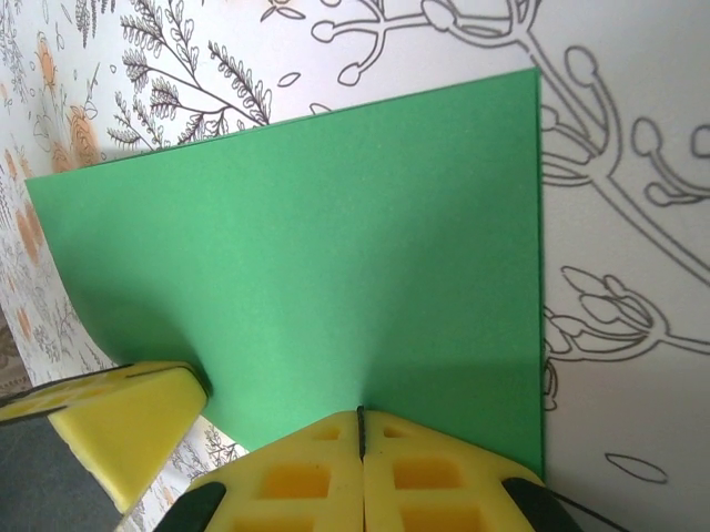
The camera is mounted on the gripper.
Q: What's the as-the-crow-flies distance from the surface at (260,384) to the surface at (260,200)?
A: 54 mm
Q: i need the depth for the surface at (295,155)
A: 85 mm
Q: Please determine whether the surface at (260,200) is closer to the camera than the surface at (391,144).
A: No
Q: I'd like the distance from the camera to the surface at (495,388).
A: 69 mm
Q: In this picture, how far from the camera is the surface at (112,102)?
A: 139 mm
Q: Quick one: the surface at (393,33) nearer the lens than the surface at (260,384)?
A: Yes
